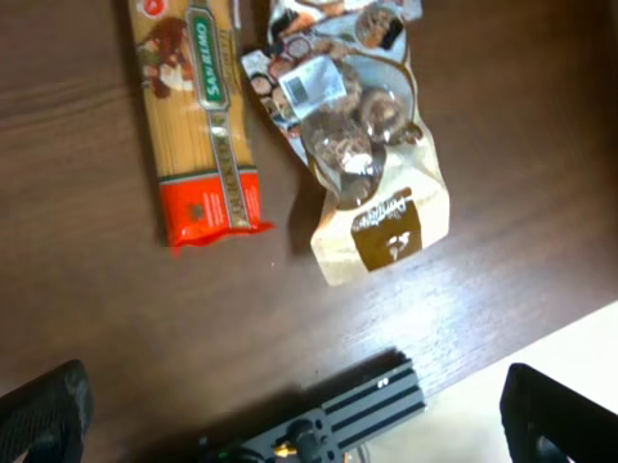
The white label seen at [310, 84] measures 5.0 centimetres across.
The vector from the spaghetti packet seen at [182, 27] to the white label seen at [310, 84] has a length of 11.3 centimetres.
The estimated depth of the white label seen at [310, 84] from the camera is 36.2 centimetres.
